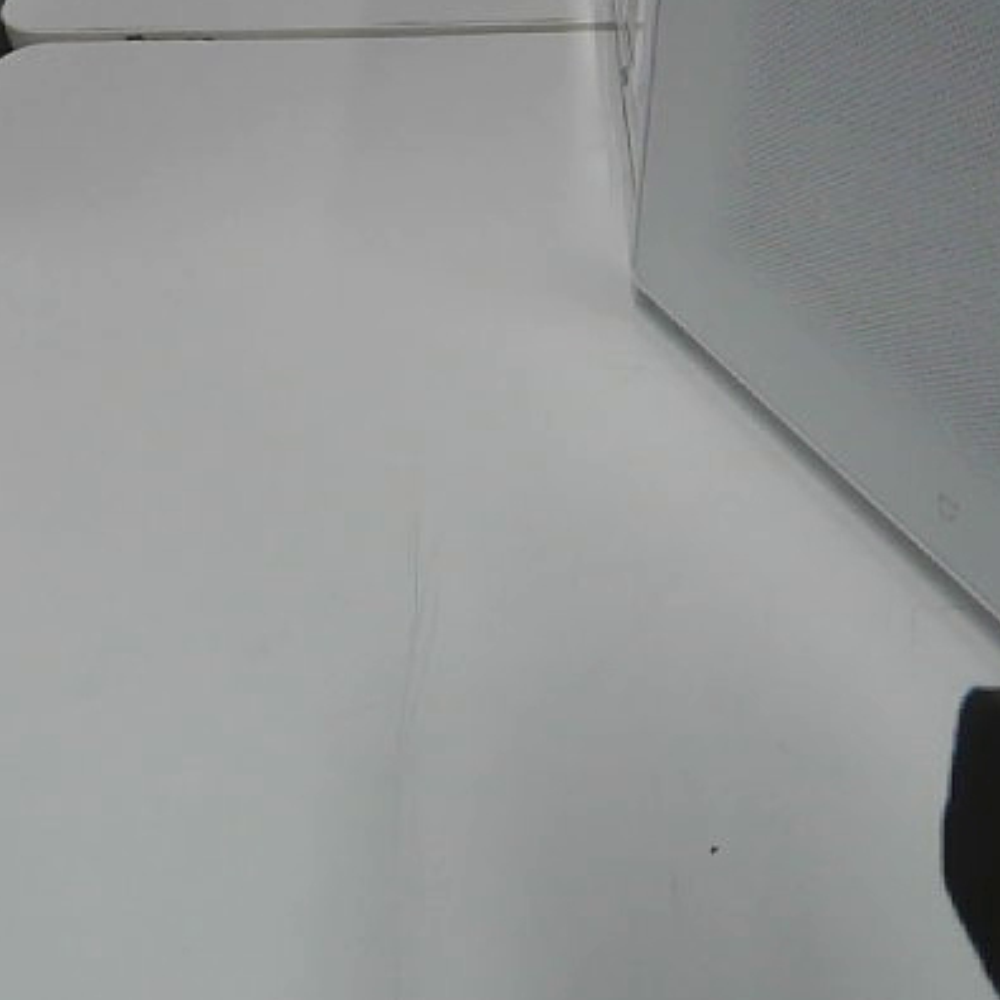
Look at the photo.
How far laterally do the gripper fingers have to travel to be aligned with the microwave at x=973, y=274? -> I'd say 15.3 centimeters to the right.
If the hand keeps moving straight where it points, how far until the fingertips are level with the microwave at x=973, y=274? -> 26.3 centimeters.
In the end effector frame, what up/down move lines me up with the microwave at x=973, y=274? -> Just 0.3 centimeters up.
